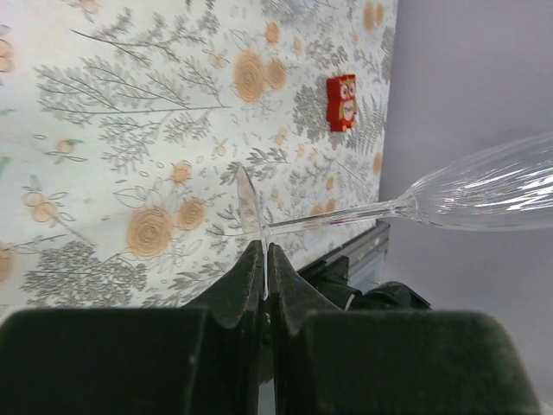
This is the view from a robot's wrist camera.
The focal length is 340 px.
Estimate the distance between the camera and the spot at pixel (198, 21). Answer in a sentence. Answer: The spot at pixel (198, 21) is at a depth of 26.6 centimetres.
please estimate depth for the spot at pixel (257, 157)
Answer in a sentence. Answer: From the lens, the spot at pixel (257, 157) is about 35.2 centimetres away.
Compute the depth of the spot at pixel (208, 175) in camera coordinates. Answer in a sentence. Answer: Relative to the camera, the spot at pixel (208, 175) sits at a depth of 30.5 centimetres.
